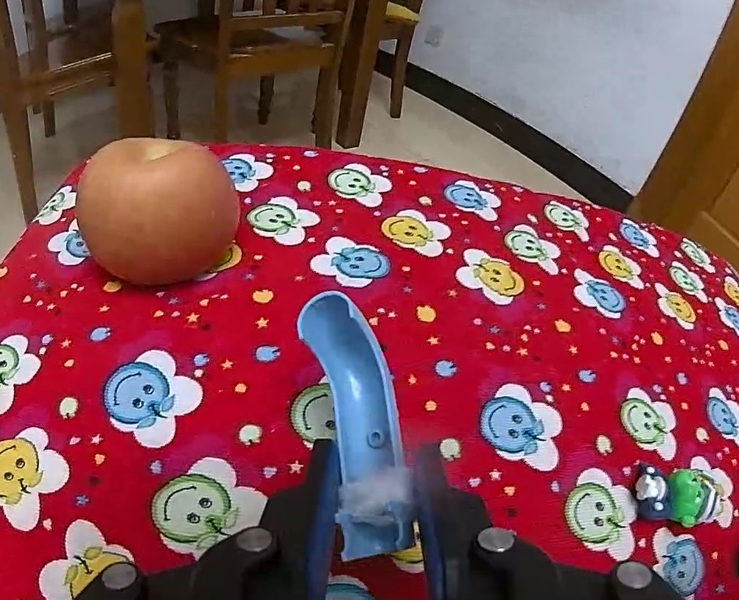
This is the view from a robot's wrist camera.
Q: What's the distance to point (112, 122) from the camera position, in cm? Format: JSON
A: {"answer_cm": 145.5}
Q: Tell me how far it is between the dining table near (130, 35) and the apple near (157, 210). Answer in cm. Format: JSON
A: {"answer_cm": 91.1}
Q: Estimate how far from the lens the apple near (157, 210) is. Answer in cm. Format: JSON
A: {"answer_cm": 16.6}
